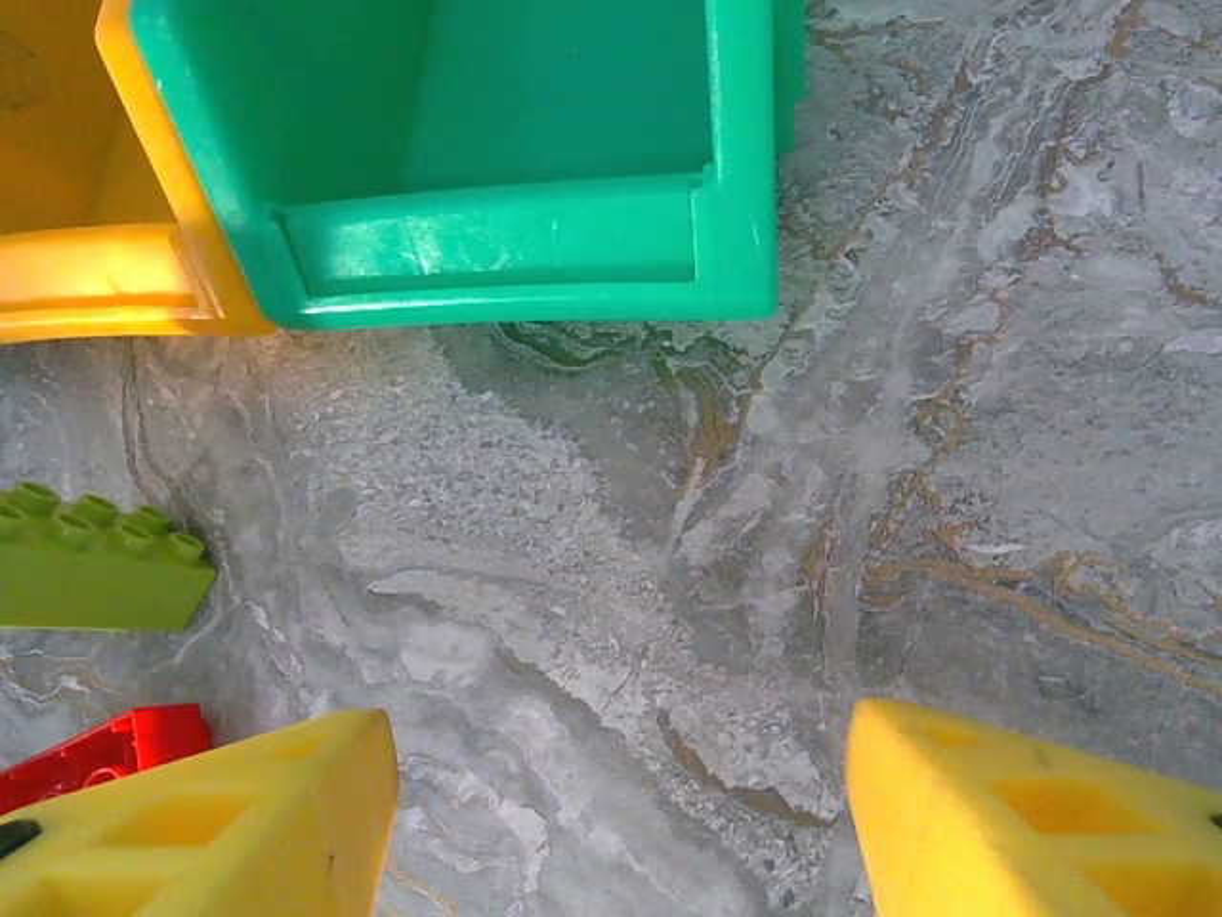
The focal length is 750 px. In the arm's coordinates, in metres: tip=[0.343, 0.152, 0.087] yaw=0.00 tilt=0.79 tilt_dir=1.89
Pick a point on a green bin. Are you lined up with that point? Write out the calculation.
Green bin: pixel (497, 191)
Where the gripper would land if lowered vertically: (722, 719)
Error right in the image ≈ -0.029 m
Error up in the image ≈ 0.102 m
Image right, in the arm's axes = (cos(yaw), sin(yaw)) = (cos(0.00), sin(0.00)) = (1.000, 0.000)
Image up, in the arm's axes = (-sin(yaw), cos(yaw)) = (0.000, 1.000)
Move = error right × image right + error up × image up = -0.029 × (1.000, 0.000) + 0.102 × (0.000, 1.000) = (-0.029, 0.102) m
Goal = tip + move = (0.343, 0.152) + (-0.029, 0.102) = (0.314, 0.254) m
Distance to move = √((-0.029)² + 0.102²) = 0.106 m
Lined up (within 0.02 m)? 0.106 ≥ 0.02, so no
